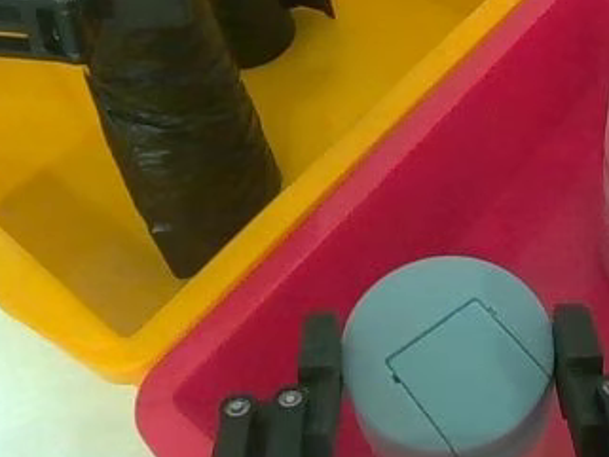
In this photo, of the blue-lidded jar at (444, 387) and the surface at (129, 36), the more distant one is the surface at (129, 36).
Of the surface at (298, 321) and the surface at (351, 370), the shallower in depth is the surface at (351, 370).
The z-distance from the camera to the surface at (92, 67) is 24 cm.
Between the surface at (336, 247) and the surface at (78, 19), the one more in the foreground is the surface at (78, 19).
